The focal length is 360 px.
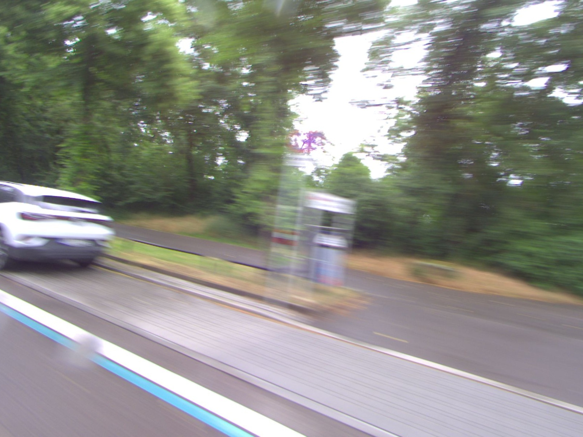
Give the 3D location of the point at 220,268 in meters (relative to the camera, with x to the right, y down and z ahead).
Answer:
(-1.65, 1.13, 8.34)

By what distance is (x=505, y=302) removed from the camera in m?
8.77

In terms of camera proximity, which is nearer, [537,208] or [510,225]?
[510,225]

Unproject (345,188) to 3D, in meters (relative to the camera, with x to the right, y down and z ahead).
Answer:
(1.97, -1.06, 13.01)

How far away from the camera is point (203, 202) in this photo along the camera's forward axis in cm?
1956

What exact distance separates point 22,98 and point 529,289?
2070 cm

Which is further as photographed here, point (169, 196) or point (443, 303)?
point (169, 196)

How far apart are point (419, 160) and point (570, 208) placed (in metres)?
5.11

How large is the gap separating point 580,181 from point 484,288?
434 cm

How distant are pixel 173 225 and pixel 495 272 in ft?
44.4

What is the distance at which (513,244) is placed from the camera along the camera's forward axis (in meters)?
11.3

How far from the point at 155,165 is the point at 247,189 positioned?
30.2 feet

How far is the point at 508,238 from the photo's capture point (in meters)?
11.4

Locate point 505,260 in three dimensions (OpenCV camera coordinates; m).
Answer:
(7.06, 1.32, 11.69)

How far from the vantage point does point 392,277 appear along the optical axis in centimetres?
1072

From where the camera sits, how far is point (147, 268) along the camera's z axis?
828 cm

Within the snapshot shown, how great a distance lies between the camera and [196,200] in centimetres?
1999

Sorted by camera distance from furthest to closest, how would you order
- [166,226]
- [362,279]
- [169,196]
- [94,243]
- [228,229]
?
[169,196] → [166,226] → [228,229] → [362,279] → [94,243]

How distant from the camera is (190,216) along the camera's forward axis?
63.0 feet

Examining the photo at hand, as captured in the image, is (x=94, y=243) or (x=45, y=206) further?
(x=94, y=243)

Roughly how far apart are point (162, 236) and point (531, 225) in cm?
1347

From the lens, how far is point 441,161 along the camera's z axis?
507 inches

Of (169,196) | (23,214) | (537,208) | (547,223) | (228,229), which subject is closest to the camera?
(23,214)
